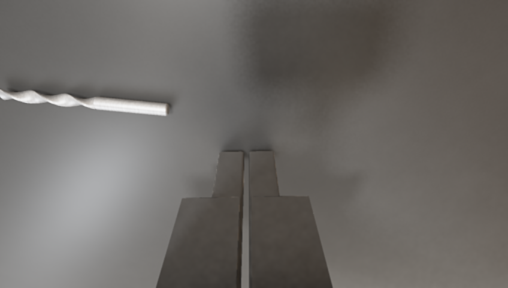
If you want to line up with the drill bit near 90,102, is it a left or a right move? left
